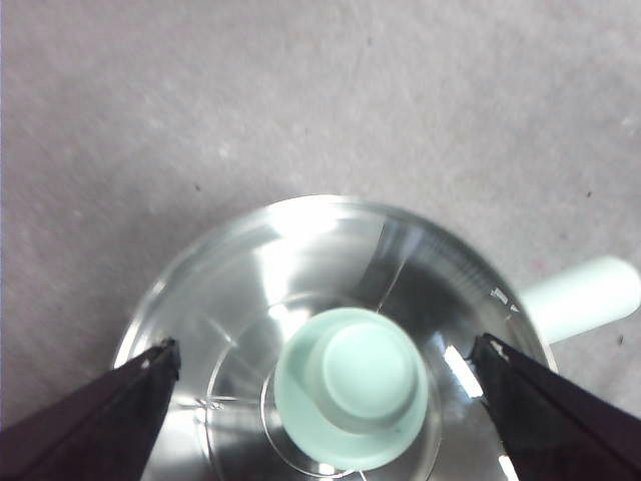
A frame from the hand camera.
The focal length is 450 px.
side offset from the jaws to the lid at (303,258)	left: 0.4 in
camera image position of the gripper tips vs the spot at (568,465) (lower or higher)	higher
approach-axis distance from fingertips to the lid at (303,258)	3.0 in
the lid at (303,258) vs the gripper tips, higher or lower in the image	higher
